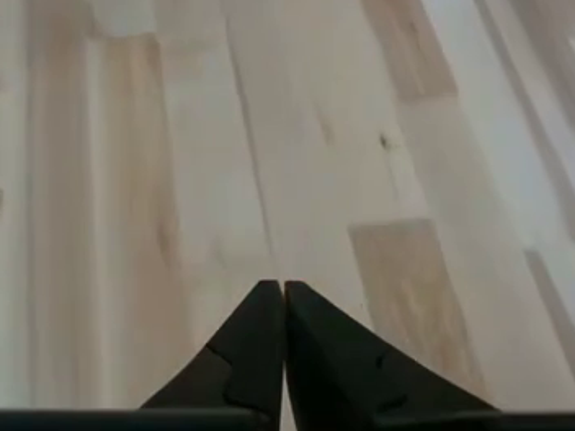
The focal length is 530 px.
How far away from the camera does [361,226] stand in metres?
0.291

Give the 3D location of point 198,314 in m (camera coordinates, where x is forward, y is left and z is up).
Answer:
(0.257, 0.044, -0.048)

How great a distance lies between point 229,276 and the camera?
0.267 m

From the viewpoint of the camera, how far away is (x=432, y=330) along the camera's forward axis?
27.6 centimetres

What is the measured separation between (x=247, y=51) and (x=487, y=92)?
0.492 ft

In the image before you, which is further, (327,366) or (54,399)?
(54,399)

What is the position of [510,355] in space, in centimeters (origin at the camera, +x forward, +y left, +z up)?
(27.8, -11.1, -7.0)

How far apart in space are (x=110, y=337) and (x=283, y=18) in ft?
0.736

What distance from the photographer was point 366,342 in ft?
0.256

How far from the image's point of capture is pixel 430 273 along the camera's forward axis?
28.8cm

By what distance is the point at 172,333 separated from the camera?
251 mm

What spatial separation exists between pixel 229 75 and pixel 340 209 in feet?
0.351

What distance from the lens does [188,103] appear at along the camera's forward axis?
0.307m

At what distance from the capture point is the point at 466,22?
360 mm

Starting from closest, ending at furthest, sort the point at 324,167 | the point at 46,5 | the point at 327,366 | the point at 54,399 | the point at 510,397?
the point at 327,366 < the point at 54,399 < the point at 510,397 < the point at 324,167 < the point at 46,5

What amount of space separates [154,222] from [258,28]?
0.148 meters

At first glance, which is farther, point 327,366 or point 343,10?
point 343,10

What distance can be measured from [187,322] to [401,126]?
0.168 m

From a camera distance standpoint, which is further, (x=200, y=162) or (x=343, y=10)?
(x=343, y=10)

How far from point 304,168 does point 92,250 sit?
0.123 meters

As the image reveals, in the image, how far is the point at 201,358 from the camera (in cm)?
7.1

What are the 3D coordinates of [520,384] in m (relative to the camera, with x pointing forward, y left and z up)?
(0.272, -0.114, -0.083)

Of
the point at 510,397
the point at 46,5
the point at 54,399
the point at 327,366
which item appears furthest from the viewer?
the point at 46,5
